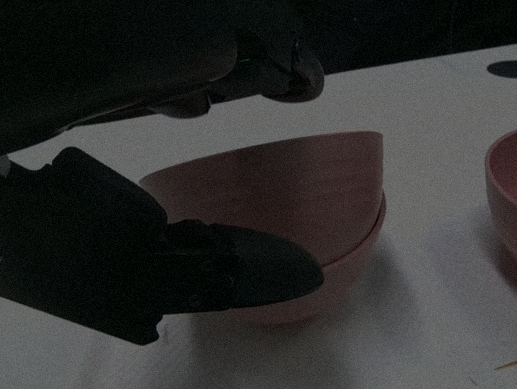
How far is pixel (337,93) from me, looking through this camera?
~47.9 cm

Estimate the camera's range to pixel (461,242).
~26.2 cm

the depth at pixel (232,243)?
~11.2 cm

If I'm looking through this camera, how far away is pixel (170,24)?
~7.1 cm

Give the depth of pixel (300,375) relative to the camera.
~20.0 cm

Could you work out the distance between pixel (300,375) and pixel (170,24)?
~17.5 cm

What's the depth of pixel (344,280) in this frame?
~19.5 cm

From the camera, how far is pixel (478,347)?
~20.3 cm

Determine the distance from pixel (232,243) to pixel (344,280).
~9.8 cm

